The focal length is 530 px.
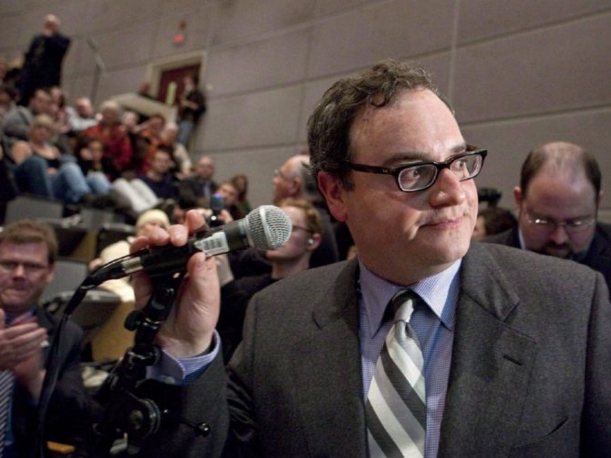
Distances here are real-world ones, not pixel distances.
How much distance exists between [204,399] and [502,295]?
0.61 m

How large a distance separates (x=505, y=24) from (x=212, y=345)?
4.17m

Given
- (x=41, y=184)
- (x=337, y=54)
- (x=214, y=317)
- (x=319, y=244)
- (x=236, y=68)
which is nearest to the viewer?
(x=214, y=317)

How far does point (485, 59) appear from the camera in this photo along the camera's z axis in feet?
14.5

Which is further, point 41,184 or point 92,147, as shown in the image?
point 92,147

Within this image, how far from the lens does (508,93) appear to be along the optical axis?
425 centimetres

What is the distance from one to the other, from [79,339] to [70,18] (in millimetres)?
9023

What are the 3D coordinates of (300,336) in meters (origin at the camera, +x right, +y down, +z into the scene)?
(-0.01, 0.23, 1.12)

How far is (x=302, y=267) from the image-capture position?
2.26 m

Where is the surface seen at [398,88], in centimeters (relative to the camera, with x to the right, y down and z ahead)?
(18, -27, 103)

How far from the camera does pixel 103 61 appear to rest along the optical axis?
8617 mm

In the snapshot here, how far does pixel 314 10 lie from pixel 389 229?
18.0 feet

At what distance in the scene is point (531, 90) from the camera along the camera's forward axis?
4.13m

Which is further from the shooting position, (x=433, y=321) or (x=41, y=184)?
(x=41, y=184)

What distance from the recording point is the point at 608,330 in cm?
96

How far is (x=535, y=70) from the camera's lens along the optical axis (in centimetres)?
413

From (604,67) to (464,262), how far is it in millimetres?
3496

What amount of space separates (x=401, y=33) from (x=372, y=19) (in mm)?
441

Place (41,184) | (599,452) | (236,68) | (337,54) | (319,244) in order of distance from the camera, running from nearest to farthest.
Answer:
(599,452) < (319,244) < (41,184) < (337,54) < (236,68)

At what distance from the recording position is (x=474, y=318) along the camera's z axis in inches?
39.0

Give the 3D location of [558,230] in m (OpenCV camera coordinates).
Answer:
(0.84, 0.00, 1.77)

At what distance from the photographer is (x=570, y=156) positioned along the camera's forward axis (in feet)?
5.94
